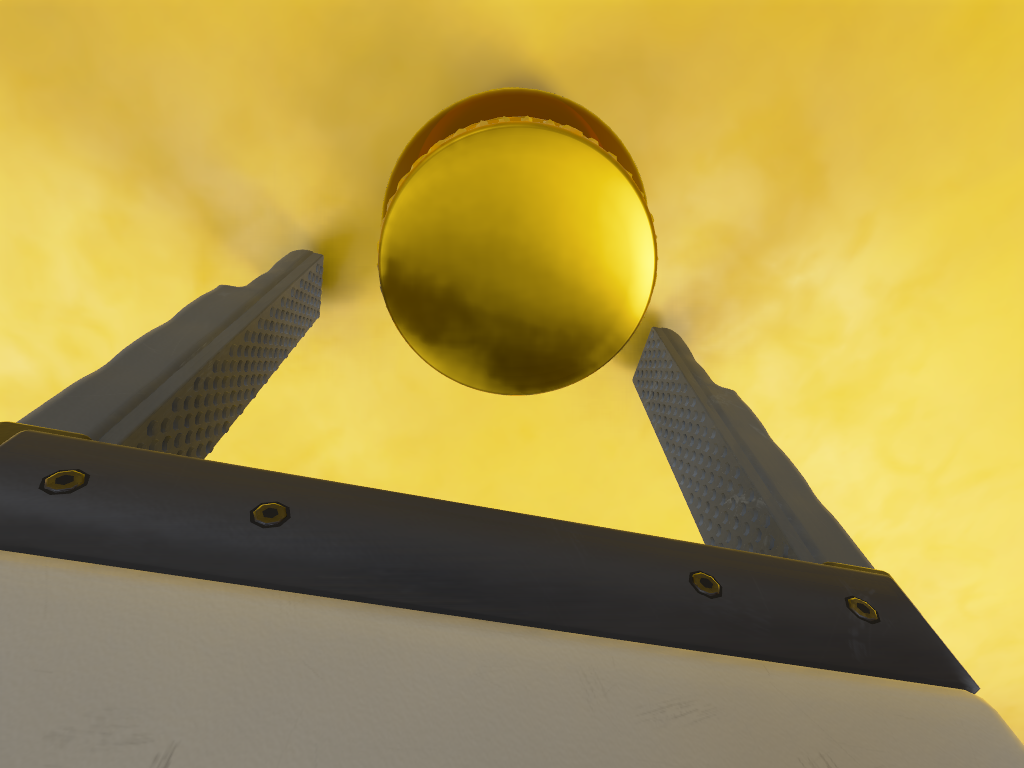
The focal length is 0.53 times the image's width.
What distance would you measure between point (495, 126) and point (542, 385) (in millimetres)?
54

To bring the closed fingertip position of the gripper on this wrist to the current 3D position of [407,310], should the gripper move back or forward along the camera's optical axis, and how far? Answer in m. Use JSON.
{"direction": "back", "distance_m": 0.090}

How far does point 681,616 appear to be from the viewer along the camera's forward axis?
0.071 meters

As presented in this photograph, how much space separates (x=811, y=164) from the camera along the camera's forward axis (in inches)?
7.45

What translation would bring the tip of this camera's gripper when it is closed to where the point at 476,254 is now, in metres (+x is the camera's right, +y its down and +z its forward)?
(0.002, -0.003, -0.095)

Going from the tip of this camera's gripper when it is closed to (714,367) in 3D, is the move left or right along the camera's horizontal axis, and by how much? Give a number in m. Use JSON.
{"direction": "right", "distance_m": 0.092}

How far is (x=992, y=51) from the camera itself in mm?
174

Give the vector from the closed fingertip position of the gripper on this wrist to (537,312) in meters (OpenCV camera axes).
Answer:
(0.015, 0.008, -0.089)

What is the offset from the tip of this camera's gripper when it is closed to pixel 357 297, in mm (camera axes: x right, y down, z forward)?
(-49, -9, 3)

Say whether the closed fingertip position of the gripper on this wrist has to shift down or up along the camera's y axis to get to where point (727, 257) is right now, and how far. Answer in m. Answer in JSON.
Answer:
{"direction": "up", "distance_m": 0.023}

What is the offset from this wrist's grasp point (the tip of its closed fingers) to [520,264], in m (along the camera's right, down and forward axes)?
(0.011, -0.001, -0.094)

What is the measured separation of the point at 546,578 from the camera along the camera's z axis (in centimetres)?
7.1

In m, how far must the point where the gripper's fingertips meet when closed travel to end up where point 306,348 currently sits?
0.074

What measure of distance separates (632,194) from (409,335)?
0.054 m

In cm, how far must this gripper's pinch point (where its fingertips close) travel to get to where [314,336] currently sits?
6.9

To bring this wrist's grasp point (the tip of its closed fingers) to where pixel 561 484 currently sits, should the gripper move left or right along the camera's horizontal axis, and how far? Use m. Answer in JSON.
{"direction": "right", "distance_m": 0.032}

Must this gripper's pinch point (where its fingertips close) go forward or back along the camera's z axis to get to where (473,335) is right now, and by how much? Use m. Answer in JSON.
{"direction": "back", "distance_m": 0.087}

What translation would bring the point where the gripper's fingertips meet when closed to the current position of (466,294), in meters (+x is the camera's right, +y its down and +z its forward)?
(0.000, 0.005, -0.091)

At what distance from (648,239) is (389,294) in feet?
0.177

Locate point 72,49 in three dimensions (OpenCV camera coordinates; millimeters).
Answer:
(-135, -103, 171)
